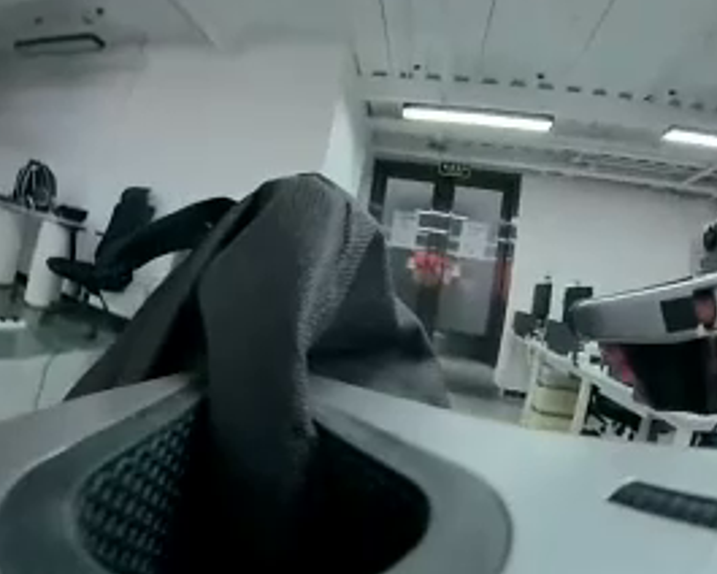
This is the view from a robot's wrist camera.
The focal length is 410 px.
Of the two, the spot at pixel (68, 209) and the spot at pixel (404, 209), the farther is the spot at pixel (404, 209).
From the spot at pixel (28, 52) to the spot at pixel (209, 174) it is 2.45 meters.
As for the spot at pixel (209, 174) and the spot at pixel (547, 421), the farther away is the spot at pixel (547, 421).
